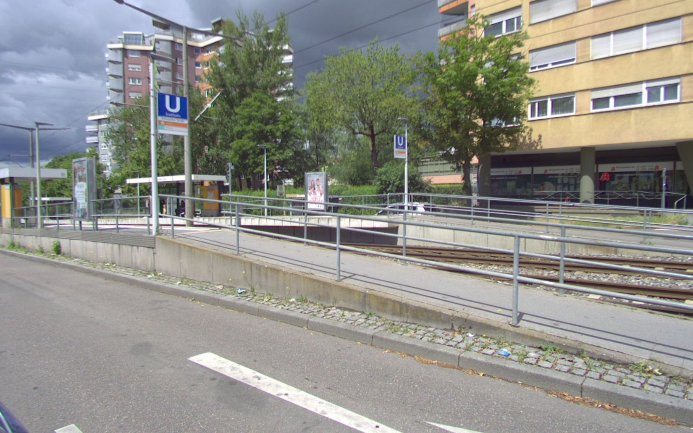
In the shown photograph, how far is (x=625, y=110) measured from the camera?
864 inches

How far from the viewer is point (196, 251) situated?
313 inches

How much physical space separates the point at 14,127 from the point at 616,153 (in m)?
48.7

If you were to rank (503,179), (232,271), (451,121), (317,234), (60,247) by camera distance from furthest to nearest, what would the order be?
(503,179) > (451,121) > (317,234) > (60,247) > (232,271)

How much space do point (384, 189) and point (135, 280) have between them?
76.0 feet

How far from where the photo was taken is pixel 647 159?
2463cm

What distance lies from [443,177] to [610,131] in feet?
135

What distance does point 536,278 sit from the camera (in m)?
8.37

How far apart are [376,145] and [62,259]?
3456 centimetres

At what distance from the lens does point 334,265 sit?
265 inches

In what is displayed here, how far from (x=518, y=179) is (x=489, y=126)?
528 cm

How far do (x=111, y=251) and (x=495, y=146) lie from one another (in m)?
22.7

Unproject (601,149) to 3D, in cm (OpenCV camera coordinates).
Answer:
(1544, -396, 2591)

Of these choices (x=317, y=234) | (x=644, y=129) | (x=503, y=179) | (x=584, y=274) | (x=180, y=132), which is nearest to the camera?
(x=584, y=274)

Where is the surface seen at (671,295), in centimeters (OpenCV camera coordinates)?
(527, 124, 703)

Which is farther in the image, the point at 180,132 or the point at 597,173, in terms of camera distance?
the point at 597,173

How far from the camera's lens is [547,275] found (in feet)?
29.9

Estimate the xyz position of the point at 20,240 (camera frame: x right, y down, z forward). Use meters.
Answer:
(-14.03, 1.00, 17.55)

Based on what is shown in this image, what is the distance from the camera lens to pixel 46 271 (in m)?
11.1

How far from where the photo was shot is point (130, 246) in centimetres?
993

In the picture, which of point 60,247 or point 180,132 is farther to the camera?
point 60,247

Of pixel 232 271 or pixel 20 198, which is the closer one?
pixel 232 271

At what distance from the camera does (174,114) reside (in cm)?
958
